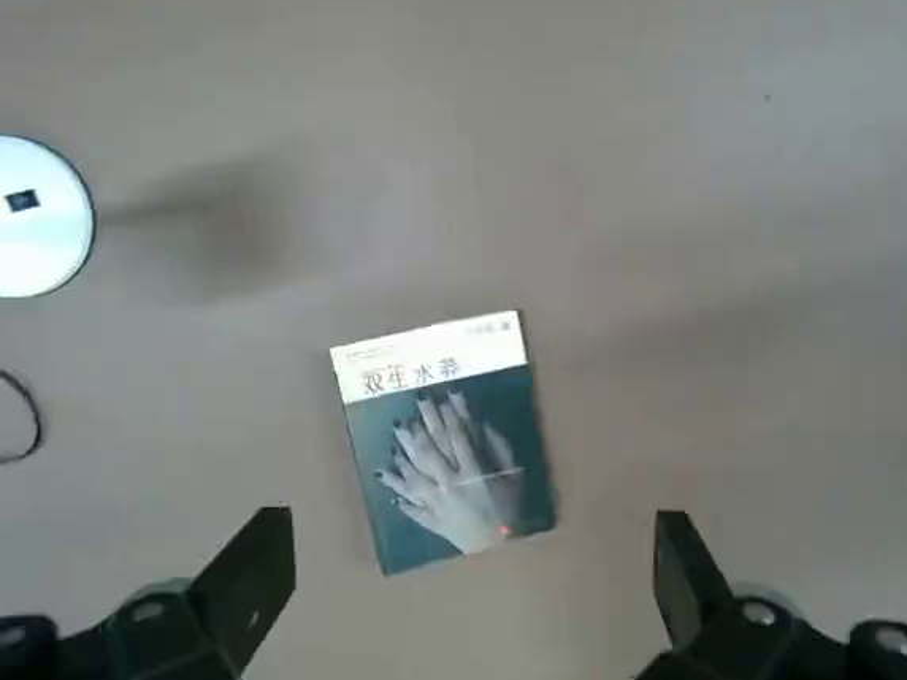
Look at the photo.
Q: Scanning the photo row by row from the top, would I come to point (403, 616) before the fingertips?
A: No
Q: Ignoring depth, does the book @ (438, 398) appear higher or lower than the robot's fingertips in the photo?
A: Higher
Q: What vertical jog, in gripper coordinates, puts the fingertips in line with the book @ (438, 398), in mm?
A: 68 mm down
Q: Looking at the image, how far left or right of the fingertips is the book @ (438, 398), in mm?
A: 61 mm to the left
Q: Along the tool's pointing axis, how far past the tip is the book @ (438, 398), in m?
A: About 0.380 m
